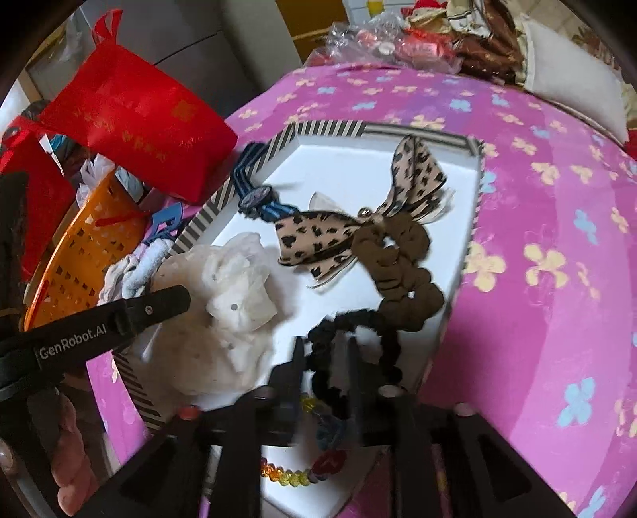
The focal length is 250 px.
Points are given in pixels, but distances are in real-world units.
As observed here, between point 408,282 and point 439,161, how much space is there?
154 millimetres

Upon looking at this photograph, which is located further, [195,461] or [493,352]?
[493,352]

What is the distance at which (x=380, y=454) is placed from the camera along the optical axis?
0.362 feet

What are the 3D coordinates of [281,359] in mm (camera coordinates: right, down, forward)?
(-26, 51, 155)

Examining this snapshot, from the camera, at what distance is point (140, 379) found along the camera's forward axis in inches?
6.36

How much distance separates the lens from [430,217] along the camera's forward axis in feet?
0.574

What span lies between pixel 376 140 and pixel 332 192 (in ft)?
0.269

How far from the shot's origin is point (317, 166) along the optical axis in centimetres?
24.9

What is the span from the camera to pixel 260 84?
3.815 feet

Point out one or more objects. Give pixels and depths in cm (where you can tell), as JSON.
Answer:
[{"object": "blue watch", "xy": [256, 199], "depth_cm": 22.4}, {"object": "cream dotted scrunchie", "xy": [223, 302], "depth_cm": 14.3}, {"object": "brown scrunchie", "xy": [402, 271], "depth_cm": 13.9}, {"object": "black scrunchie", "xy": [390, 345], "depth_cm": 13.4}, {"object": "leopard bow", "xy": [318, 235], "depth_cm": 15.5}, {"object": "bead bracelet", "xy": [287, 476]}]

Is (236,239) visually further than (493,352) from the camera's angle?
Yes

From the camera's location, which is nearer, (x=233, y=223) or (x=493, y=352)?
(x=493, y=352)

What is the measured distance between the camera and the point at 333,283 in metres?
0.172

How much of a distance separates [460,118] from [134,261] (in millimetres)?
480

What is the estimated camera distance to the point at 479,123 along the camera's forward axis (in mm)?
229

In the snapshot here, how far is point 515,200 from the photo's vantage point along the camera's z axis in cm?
16.1

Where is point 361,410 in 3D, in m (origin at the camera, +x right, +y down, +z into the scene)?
(0.013, 0.043, 0.073)

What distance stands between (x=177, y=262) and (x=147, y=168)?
0.434 ft
